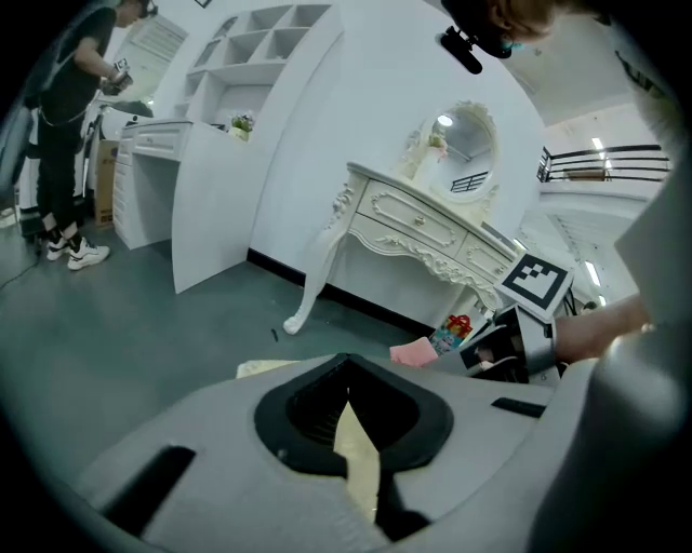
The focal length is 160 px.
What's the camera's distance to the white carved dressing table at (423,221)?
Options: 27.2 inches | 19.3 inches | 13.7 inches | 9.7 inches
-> 19.3 inches
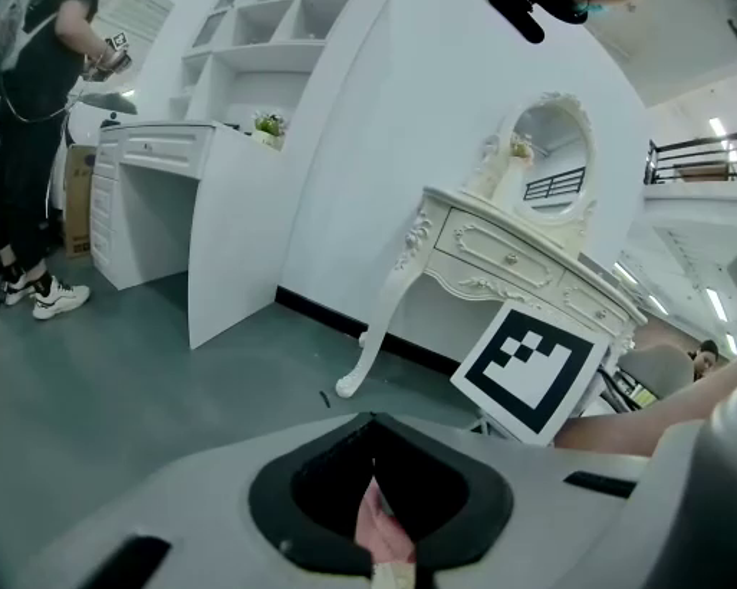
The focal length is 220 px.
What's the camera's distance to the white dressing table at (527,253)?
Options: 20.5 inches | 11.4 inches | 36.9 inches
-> 20.5 inches
